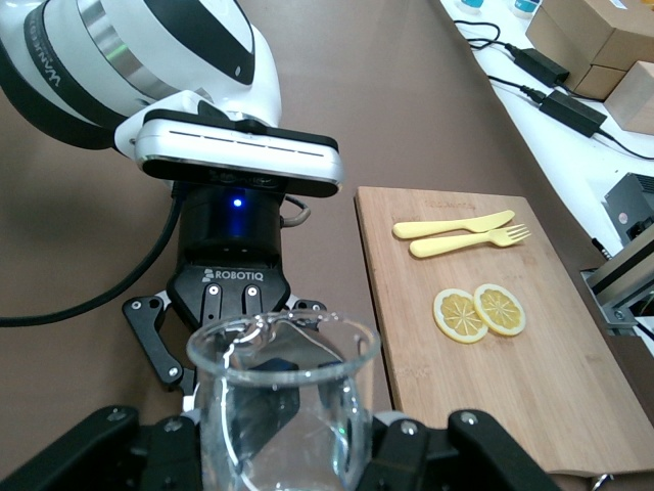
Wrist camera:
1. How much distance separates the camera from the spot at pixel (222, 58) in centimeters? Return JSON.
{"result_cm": 23.6}
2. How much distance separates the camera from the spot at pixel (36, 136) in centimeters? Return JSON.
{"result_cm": 47.6}
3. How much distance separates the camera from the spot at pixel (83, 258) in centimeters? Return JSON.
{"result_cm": 38.5}
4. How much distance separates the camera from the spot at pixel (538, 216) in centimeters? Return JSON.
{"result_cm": 54.1}
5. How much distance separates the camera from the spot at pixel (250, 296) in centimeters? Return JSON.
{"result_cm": 22.5}
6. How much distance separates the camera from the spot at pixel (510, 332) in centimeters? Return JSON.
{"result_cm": 38.9}
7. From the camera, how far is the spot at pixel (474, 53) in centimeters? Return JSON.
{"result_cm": 85.4}
